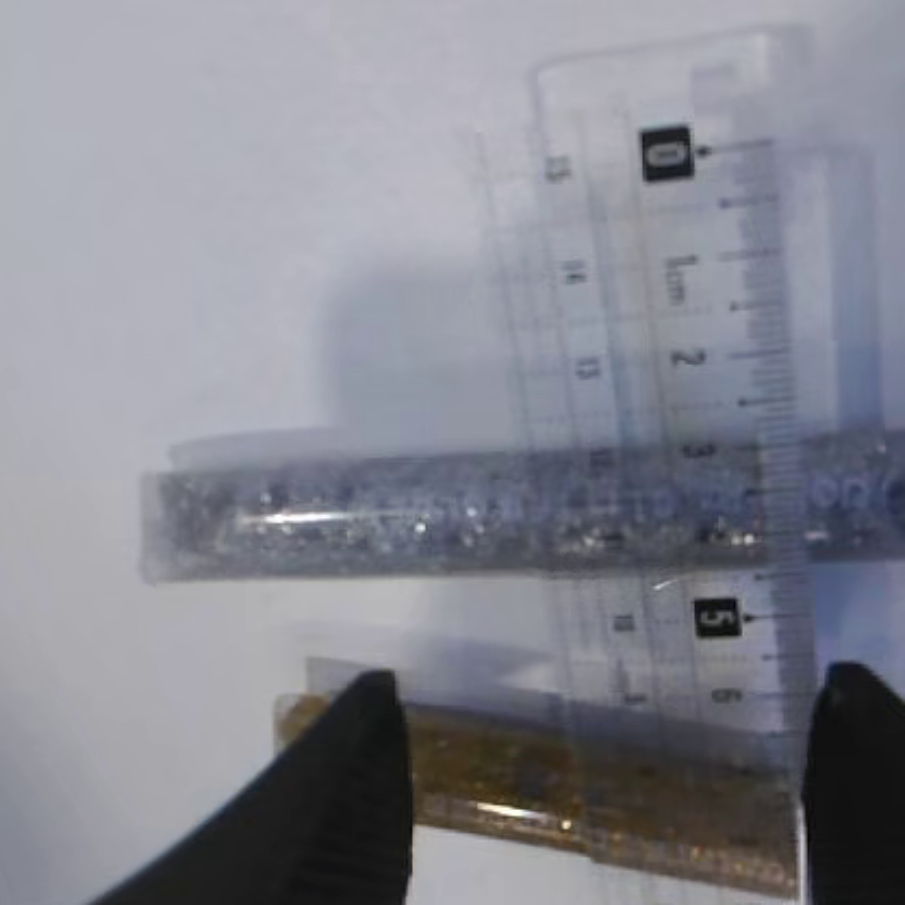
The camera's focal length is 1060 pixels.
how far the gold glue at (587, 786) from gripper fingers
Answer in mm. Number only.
24
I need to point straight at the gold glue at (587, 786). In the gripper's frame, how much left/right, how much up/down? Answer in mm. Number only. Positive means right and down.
[-2, 22]
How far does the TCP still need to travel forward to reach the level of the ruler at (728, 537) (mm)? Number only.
9
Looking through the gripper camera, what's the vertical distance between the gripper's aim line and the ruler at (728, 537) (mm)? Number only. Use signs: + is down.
-16
